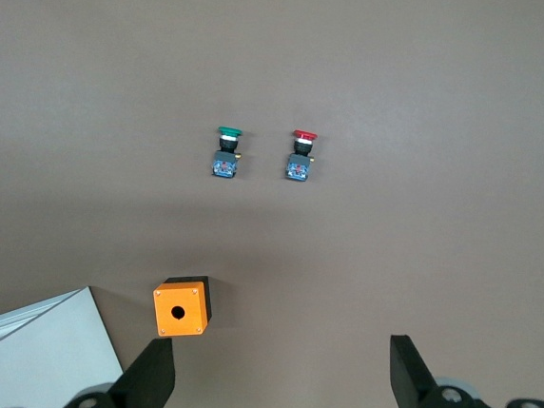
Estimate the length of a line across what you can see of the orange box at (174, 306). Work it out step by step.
True span ≈ 8.4 cm
Edges: (155, 308), (209, 304)
Apparent span = √((209 - 155)² + (308 - 304)²) = 54 px
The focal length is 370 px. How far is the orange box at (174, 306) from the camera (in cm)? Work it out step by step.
Distance from the camera = focal length × true span / apparent span = 370 × 8.4 / 54 = 57.6 cm
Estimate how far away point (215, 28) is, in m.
0.58
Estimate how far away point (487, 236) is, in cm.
63.1
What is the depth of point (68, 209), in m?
0.62
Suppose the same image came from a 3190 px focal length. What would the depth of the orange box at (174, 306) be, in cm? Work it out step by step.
Distance from the camera = focal length × true span / apparent span = 3190 × 8.4 / 54 = 496.2 cm
